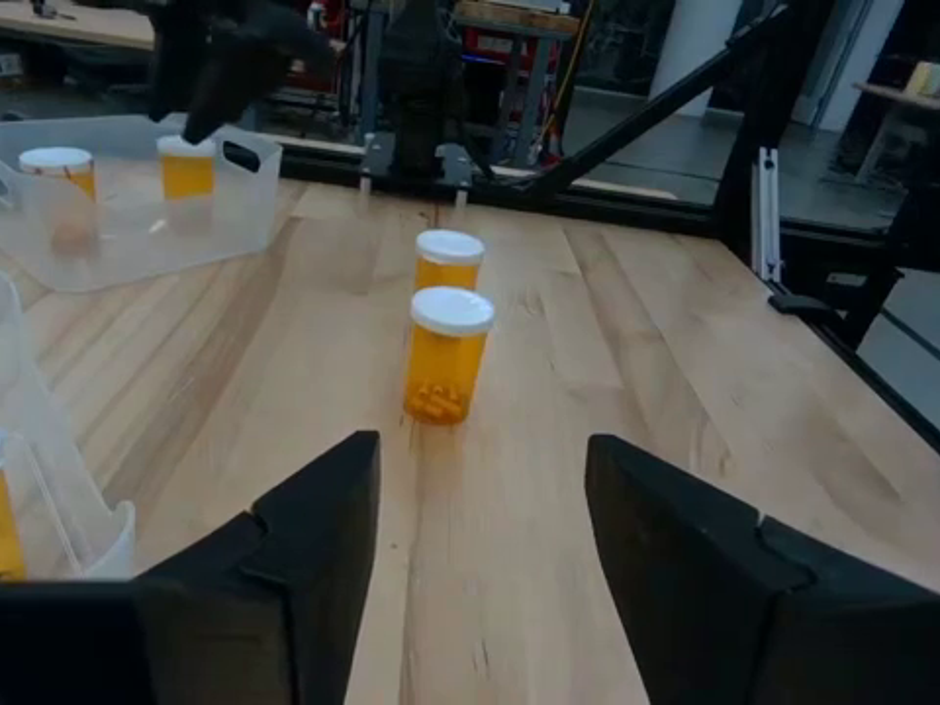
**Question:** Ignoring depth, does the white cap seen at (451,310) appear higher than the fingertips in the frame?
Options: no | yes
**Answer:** yes

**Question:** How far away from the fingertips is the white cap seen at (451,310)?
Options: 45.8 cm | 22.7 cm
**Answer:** 22.7 cm

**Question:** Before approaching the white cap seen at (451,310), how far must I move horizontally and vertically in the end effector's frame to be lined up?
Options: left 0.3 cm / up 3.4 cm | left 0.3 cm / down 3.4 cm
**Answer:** left 0.3 cm / down 3.4 cm

